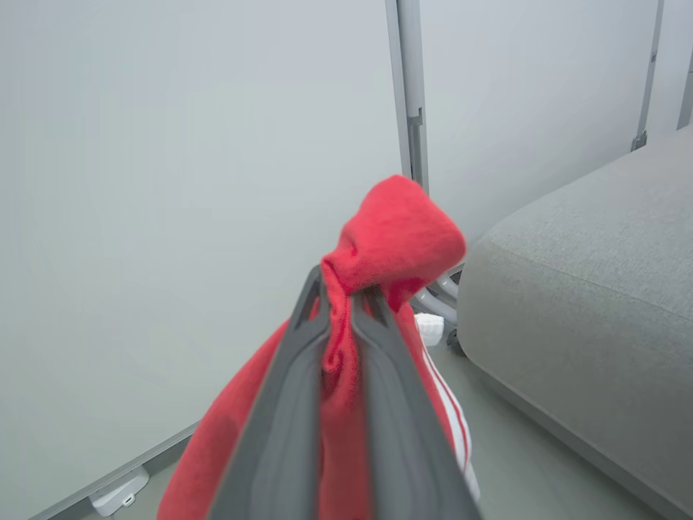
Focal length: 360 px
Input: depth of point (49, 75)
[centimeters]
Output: Approx. 40 cm
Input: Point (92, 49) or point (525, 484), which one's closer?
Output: Point (92, 49)
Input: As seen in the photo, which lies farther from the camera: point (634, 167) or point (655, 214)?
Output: Point (634, 167)
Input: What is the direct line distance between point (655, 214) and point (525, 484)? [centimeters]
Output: Approx. 44 cm
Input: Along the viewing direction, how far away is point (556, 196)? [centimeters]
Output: Approx. 58 cm
